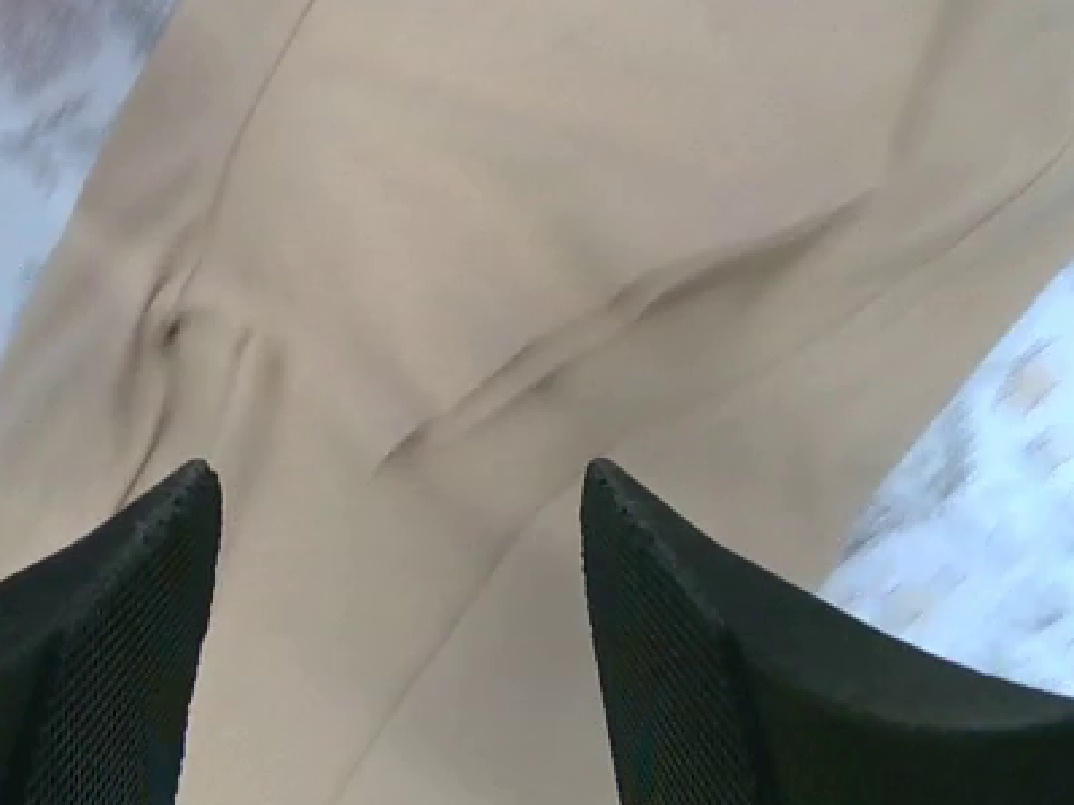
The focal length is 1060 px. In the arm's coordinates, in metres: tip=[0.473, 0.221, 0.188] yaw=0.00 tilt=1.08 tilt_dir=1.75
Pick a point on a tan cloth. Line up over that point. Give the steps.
Tan cloth: at (636, 92)
Spot straight below the gripper: (588, 509)
Error right in the image: about 0.018 m
Error up in the image: about 0.126 m
Image right, in the arm's axes = (cos(yaw), sin(yaw)) = (cos(0.00), sin(0.00)) = (1.000, 0.000)
Image up, in the arm's axes = (-sin(yaw), cos(yaw)) = (0.000, 1.000)
Move = error right * image right + error up * image up = 0.018 * (1.000, 0.000) + 0.126 * (0.000, 1.000) = (0.018, 0.126) m
Goal = tip + move = (0.473, 0.221) + (0.018, 0.126) = (0.491, 0.347) m
Distance to move = sqrt(0.018^2 + 0.126^2) = 0.127 m
Lined up to begin with (within 0.02 m)? 0.127 >= 0.02, so no
